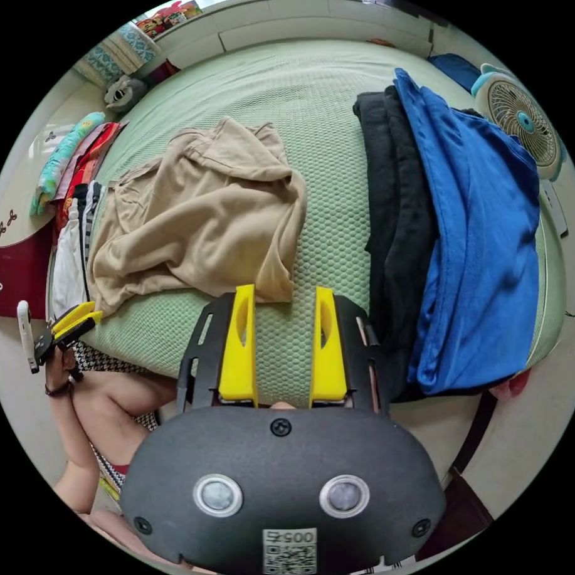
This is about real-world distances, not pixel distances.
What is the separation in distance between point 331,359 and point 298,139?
0.261 m

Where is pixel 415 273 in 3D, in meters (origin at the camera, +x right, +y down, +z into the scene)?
(0.084, -0.010, 0.097)

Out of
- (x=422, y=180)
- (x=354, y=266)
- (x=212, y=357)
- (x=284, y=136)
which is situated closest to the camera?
(x=212, y=357)

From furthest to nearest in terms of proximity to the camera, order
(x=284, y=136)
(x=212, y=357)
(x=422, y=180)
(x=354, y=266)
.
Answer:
(x=284, y=136) → (x=354, y=266) → (x=422, y=180) → (x=212, y=357)

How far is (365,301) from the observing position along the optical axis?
0.161m

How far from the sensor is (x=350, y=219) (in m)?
0.170

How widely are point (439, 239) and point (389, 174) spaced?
65 millimetres

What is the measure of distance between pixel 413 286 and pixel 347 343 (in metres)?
0.065

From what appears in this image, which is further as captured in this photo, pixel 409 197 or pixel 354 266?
pixel 354 266

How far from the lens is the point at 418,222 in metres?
0.096

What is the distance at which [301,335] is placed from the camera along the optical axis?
0.545ft

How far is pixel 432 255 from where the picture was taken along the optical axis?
0.095m

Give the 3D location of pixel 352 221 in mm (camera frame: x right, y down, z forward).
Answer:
(67, -70, 169)

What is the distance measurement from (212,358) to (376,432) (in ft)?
0.231

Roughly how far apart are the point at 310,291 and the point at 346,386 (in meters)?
0.116

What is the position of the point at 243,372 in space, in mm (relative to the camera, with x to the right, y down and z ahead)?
(-18, 35, 65)

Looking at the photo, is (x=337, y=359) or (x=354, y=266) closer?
(x=337, y=359)

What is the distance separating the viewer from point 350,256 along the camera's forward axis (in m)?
0.168

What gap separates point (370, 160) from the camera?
4.72 inches

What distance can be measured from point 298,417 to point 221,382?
0.034 metres

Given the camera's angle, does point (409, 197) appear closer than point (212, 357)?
No

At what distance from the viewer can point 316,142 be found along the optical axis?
0.601ft

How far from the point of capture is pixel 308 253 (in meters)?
0.176
